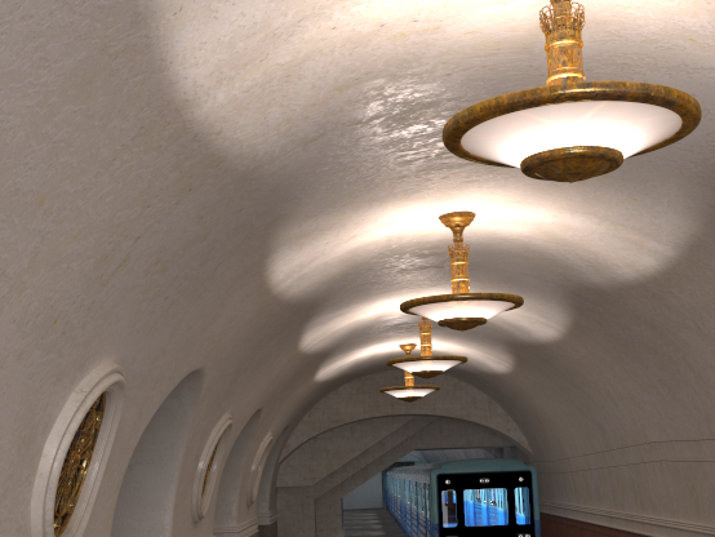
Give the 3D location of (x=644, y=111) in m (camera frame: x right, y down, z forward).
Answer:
(1.06, -0.58, 4.25)

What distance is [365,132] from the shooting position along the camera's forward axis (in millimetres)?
6618

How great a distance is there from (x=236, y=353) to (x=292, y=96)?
5.49 metres

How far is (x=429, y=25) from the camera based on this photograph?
17.3 feet

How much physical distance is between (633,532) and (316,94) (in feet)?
38.0

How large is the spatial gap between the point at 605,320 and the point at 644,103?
8.11 meters

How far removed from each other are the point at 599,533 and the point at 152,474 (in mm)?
9450

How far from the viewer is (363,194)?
8061 millimetres

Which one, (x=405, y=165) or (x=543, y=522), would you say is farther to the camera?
(x=543, y=522)

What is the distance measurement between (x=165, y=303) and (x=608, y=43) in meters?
3.11

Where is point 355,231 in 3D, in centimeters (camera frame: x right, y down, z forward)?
(-2, -29, 921)

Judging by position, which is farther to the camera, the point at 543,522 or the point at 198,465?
the point at 543,522

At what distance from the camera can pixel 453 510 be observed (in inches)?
894

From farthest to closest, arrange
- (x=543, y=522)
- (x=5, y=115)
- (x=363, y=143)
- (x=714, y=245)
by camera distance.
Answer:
(x=543, y=522), (x=714, y=245), (x=363, y=143), (x=5, y=115)

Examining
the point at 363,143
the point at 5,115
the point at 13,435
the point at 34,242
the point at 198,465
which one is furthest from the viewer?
the point at 198,465

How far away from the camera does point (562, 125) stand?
4269mm

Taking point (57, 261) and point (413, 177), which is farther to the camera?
point (413, 177)

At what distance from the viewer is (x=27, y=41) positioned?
136 inches

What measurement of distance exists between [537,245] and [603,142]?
6077mm

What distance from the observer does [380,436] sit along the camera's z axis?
24.3 metres

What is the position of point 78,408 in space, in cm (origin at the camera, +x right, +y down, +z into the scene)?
(-152, 76, 619)

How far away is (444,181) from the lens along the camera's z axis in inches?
326

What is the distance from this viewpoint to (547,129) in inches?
169
